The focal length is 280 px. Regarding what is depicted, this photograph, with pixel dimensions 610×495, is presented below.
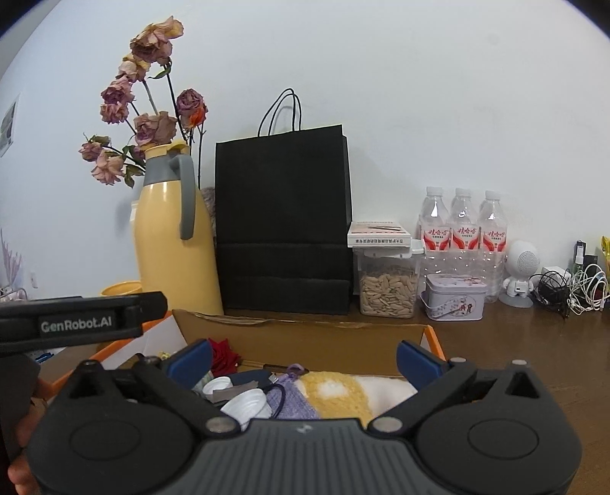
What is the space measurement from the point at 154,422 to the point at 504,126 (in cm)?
68.9

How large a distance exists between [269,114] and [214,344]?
0.49 m

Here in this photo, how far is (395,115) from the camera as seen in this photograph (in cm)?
49.0

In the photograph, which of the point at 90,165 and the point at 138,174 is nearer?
the point at 138,174

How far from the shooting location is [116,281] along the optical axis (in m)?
0.79

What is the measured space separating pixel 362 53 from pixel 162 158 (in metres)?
0.46

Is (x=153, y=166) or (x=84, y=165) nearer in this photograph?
(x=153, y=166)

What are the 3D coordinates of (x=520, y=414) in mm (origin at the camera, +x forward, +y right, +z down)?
(48, 53, 34)

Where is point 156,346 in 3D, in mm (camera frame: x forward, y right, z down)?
(315, -188, 91)

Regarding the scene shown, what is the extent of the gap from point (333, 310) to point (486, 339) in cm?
27.0

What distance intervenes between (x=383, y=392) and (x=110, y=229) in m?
0.91

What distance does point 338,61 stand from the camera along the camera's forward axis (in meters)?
0.48

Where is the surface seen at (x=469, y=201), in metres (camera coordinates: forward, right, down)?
(0.481, 0.325, -0.146)

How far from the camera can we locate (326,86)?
1.650ft

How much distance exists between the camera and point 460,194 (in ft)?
1.57

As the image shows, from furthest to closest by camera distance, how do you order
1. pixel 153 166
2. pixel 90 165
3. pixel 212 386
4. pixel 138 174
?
pixel 90 165 → pixel 138 174 → pixel 153 166 → pixel 212 386

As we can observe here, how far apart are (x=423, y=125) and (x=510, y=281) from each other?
1.219ft

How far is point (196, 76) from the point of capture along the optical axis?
0.55 m

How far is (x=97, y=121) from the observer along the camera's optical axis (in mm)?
653

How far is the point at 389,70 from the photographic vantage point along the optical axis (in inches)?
18.14

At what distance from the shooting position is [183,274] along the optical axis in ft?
1.35

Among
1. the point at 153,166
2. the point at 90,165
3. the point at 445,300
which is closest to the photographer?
the point at 153,166

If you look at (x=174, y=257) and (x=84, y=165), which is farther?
(x=84, y=165)
